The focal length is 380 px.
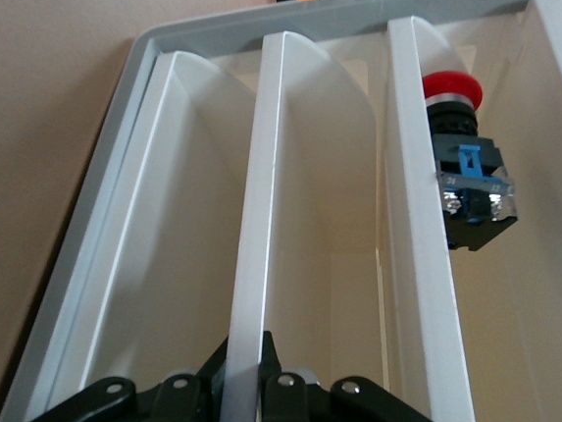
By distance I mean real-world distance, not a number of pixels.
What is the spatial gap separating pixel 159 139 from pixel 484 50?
18.3 cm

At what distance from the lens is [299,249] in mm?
232

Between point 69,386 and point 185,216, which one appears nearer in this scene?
point 69,386

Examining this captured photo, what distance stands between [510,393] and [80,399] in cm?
21.9

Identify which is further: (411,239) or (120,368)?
(120,368)

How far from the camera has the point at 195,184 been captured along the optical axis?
24.2cm

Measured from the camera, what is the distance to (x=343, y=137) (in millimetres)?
263

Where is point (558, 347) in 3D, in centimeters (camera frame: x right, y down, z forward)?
(12.2, 6.0, 16.9)

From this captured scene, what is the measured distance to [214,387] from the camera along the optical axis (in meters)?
0.126

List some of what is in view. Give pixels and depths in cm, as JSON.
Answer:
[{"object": "red button", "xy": [451, 89], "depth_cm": 17.6}, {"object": "drawer", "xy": [250, 264], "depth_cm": 14.4}]

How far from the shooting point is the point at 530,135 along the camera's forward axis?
0.602ft

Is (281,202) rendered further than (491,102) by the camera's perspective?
No

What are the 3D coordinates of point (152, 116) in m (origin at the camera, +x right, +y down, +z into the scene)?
(-0.067, -0.050, 0.196)

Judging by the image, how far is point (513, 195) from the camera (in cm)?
14.5

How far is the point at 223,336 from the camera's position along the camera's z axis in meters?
0.279

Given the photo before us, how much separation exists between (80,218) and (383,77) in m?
0.179

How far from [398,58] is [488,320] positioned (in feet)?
0.551

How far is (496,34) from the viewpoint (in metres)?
0.202
